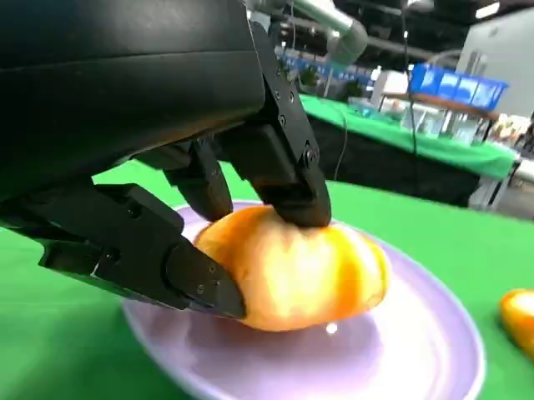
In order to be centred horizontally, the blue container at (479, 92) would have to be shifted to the left.
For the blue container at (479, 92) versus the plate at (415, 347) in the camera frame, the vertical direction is up.
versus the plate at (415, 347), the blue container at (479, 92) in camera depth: farther
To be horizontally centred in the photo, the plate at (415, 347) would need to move left.
